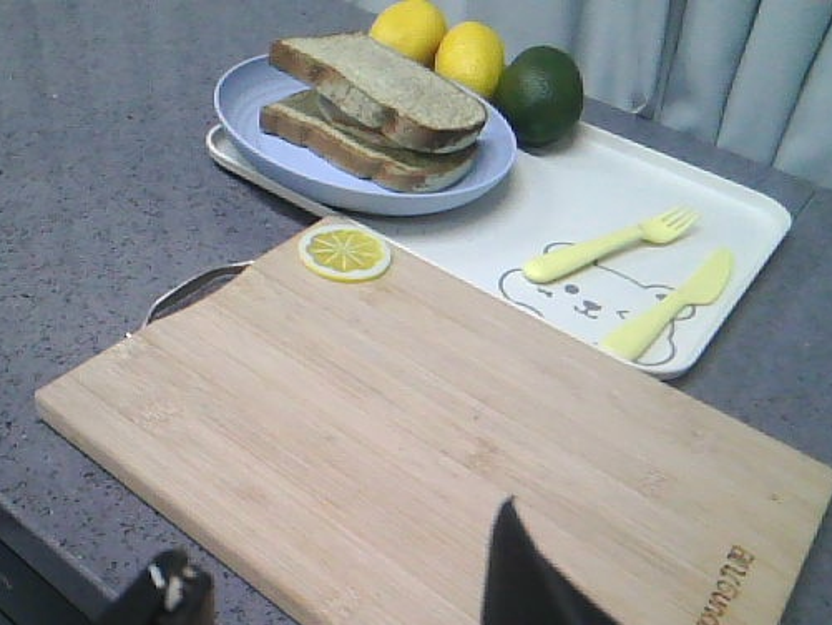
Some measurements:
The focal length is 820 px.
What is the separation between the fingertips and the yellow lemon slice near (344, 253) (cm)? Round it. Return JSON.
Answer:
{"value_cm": 40}
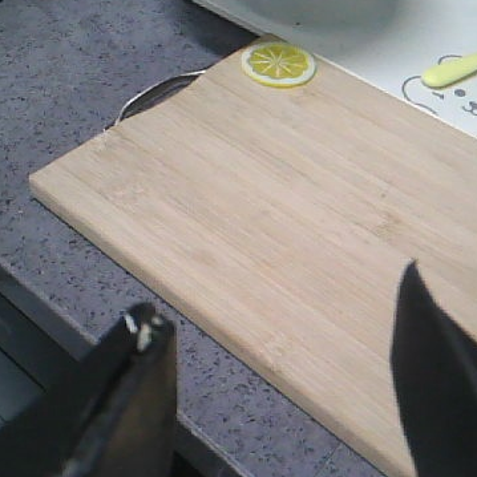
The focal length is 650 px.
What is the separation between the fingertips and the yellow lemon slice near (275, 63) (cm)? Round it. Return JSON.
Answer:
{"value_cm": 40}
